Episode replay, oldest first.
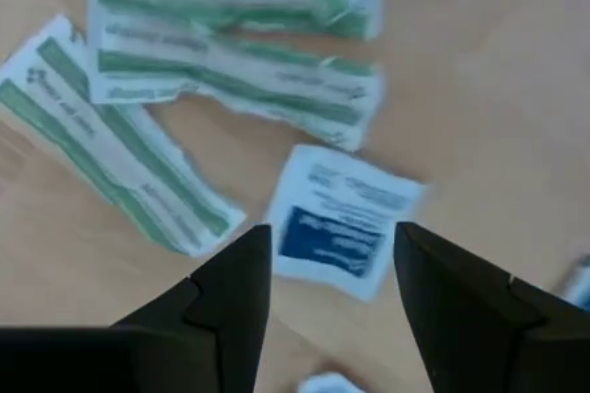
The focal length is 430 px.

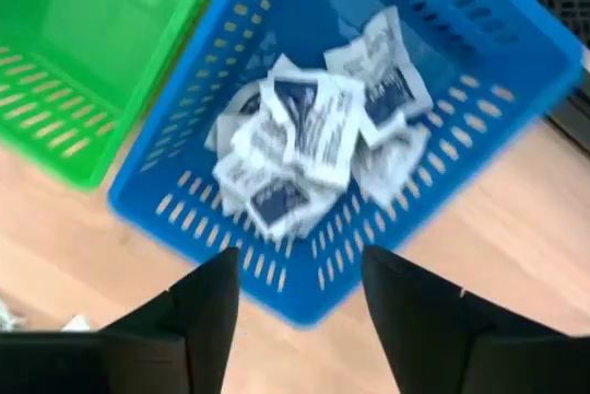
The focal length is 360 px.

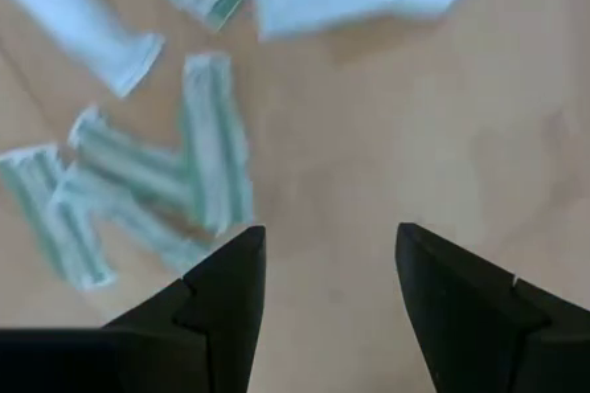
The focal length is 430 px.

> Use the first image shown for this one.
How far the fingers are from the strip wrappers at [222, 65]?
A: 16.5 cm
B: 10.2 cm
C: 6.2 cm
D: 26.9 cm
C
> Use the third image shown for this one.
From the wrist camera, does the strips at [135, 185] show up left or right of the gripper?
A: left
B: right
A
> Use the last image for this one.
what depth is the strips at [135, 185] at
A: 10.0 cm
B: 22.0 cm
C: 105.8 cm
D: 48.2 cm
B
